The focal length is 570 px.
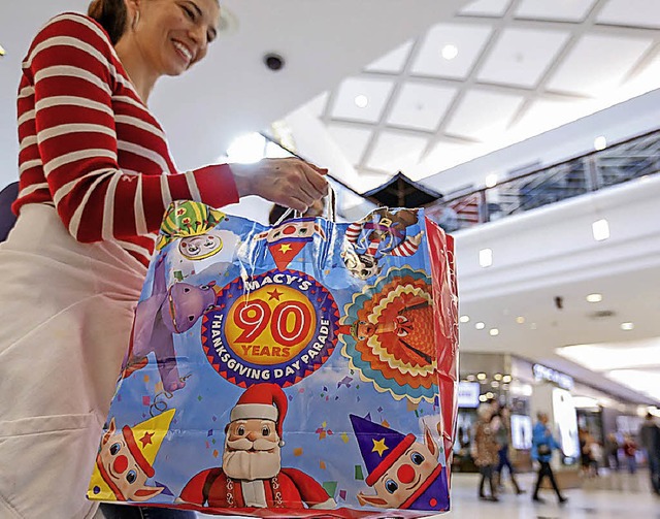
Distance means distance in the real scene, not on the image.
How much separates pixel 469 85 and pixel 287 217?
1313 cm

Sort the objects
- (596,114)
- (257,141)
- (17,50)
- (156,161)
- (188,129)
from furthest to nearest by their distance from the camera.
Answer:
1. (596,114)
2. (257,141)
3. (188,129)
4. (17,50)
5. (156,161)

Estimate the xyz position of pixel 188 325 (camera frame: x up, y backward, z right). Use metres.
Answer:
(-0.08, -0.64, -0.16)

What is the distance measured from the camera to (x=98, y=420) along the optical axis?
0.73m

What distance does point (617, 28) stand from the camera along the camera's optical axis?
11.3 m

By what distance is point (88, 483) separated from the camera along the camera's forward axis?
70 centimetres

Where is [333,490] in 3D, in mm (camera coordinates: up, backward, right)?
(-224, -550, 4)

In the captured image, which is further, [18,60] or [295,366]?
[18,60]

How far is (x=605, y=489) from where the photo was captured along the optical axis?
40.8 ft

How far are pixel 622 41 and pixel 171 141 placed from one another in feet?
34.2

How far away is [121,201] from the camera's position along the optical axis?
723 mm

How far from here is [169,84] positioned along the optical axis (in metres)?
4.40

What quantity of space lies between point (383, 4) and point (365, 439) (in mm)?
3734

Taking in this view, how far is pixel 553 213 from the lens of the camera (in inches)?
400

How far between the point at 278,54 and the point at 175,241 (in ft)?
12.5

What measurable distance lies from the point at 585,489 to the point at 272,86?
12115 millimetres

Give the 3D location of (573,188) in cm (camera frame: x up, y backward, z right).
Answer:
(126, -1005, 433)

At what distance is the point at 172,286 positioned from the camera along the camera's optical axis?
671 millimetres

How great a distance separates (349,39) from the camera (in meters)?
4.08

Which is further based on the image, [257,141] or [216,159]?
[257,141]

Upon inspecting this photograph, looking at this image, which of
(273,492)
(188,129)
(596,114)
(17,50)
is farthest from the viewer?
(596,114)

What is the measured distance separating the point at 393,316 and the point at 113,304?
1.31ft

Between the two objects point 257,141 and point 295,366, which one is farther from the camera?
point 257,141
